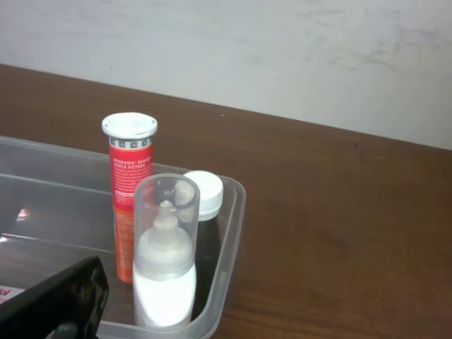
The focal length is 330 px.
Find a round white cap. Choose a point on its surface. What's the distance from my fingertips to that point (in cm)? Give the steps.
Where the fingertips would meet: pixel (266, 275), depth ≈ 9.5 cm
Round white cap: pixel (124, 126), depth ≈ 21.4 cm
Forward = object depth − fingertip depth = 21.4 − 9.5 = 11.9 cm
Right of the fingertips ≈ -9.2 cm
Down from the fingertips ≈ -5.2 cm
Distance = √(forward² + right² + down²) = √(11.9² + (-9.2)² + (-5.2)²) = 15.9 cm
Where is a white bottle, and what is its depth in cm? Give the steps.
Position in the image: (163, 263)
Opposite edges: (134, 264), (193, 264)
Size in the image = 193 − 134 = 59 px
True size ≈ 2.9 cm
Distance from the camera = focal length × true size ÷ size in the image = 330 × 2.9 ÷ 59 = 16.2 cm
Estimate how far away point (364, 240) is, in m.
0.368
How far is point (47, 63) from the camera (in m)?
0.626
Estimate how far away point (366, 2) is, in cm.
52.8
